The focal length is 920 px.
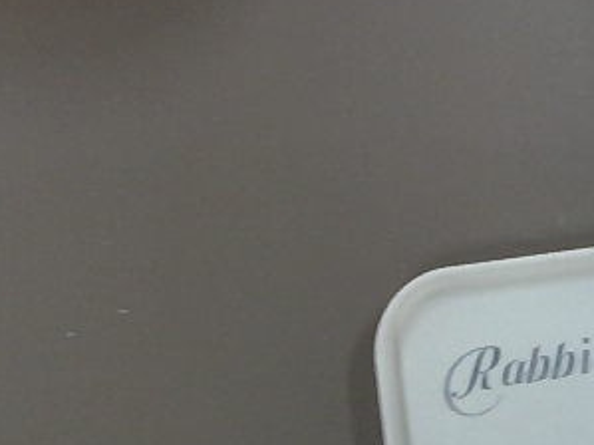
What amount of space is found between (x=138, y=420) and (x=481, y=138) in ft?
0.629

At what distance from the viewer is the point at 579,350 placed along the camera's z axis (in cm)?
40.1

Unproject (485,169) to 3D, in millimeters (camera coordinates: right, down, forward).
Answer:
(85, -24, 413)

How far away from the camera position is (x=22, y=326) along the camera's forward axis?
39.2 cm

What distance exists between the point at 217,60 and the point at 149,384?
0.143m

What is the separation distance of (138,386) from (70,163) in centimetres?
9.8

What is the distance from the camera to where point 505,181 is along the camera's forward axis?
41.2 centimetres

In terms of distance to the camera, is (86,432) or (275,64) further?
(275,64)

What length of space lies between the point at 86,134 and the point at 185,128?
0.042m

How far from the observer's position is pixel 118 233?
400 mm

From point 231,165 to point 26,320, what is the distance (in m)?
0.105

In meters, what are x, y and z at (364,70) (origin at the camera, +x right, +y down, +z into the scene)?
(0.031, -0.069, 0.417)

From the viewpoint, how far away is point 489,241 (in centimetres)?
40.7

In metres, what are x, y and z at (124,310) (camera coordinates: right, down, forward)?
(-0.072, 0.036, 0.395)

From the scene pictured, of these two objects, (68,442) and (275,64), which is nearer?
(68,442)

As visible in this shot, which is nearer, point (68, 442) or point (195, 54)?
point (68, 442)

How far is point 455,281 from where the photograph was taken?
0.402m

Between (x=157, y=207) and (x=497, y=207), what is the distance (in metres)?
0.149

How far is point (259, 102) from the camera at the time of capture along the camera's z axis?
0.412m

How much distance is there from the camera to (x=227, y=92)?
0.412 m

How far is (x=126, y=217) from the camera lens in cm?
40.1
